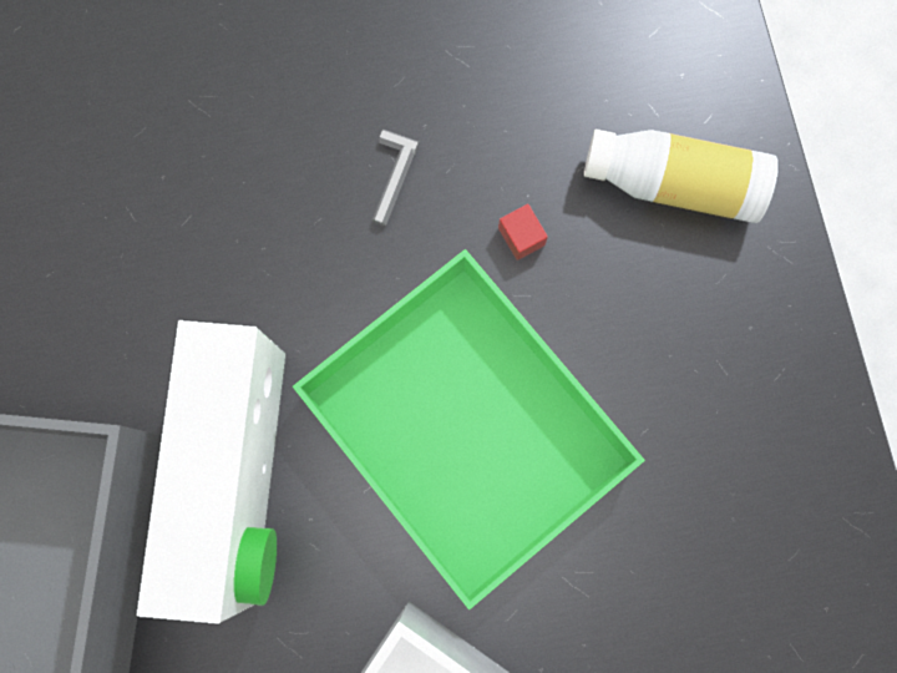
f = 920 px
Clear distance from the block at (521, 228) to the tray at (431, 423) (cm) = 3
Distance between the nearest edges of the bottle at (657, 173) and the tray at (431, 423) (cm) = 9
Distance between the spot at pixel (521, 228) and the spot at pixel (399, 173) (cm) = 9
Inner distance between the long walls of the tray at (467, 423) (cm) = 13
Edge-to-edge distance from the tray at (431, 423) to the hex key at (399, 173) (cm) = 5
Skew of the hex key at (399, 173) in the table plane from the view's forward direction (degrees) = 22
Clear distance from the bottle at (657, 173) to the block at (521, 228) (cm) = 4
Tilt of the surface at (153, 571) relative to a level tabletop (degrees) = 0
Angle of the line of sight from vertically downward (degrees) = 10
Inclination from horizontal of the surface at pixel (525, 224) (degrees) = 0
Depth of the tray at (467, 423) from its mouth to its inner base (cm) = 3
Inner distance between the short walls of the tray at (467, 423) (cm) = 16
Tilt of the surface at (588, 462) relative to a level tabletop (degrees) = 0
